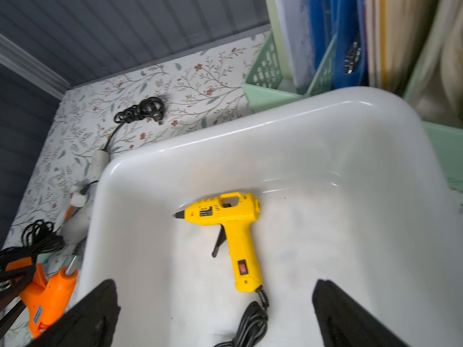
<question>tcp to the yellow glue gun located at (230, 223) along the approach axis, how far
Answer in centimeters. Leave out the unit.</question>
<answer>15.1</answer>
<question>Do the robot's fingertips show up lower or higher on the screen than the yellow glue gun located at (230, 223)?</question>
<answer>lower</answer>
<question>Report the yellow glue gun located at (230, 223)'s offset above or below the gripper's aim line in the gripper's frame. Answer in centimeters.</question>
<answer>down: 8.6</answer>
